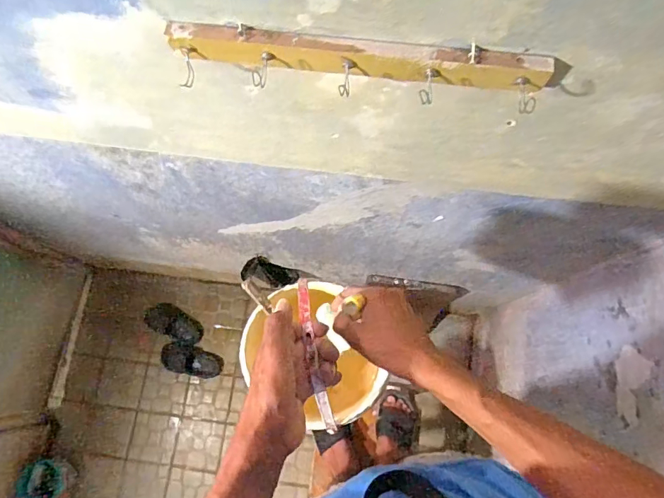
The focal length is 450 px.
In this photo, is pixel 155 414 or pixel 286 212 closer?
pixel 286 212

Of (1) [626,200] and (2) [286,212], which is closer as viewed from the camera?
(1) [626,200]

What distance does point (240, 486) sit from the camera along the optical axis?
33.1 cm

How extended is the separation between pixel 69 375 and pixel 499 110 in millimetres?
2152

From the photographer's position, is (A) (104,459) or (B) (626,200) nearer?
(B) (626,200)

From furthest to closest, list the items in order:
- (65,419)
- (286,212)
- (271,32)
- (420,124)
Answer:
(65,419) > (286,212) > (420,124) > (271,32)

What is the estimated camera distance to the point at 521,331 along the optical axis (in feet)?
5.009

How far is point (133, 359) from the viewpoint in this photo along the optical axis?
2106mm

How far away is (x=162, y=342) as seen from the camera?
2129 millimetres

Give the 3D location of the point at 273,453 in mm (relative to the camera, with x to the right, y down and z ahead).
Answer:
(-46, 159, 354)

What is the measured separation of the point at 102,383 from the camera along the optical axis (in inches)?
81.35

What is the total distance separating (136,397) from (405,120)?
1.970 m

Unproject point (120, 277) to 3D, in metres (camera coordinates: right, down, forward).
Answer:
(-0.992, 0.134, 2.134)

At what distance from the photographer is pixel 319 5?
1.416 ft

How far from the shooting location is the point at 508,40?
437 millimetres

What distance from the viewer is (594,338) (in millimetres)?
1070

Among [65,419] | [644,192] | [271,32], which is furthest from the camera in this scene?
[65,419]

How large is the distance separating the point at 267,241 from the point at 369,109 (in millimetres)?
753

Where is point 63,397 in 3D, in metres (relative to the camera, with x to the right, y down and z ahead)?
(-1.184, 0.657, 2.010)

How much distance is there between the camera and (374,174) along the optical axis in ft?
2.553

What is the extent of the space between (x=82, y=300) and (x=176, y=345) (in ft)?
1.548

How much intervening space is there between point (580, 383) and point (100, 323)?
194.9 centimetres

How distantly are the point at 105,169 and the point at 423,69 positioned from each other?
27.89 inches
